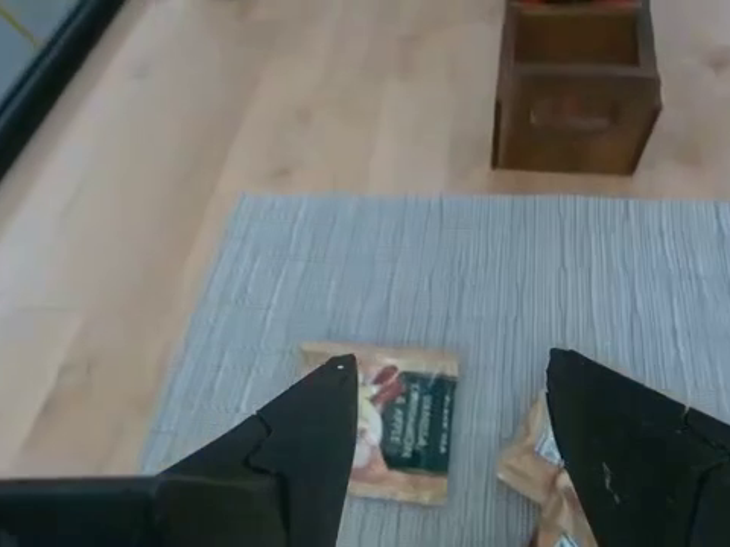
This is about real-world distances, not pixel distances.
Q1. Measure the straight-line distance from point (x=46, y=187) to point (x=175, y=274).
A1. Best guess: 13.1 cm.

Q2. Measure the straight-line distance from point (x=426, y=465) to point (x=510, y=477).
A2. Best guess: 3.3 cm.

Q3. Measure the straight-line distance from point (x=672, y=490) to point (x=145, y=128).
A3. Best guess: 37.0 cm.

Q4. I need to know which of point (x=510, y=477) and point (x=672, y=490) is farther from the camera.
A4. Point (x=510, y=477) is further away.

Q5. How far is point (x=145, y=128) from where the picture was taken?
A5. It's roughly 35.1 cm from the lens.

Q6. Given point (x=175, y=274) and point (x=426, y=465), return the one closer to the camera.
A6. Point (x=426, y=465) is the nearer one.

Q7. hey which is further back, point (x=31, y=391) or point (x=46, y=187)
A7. The more distant is point (x=46, y=187).

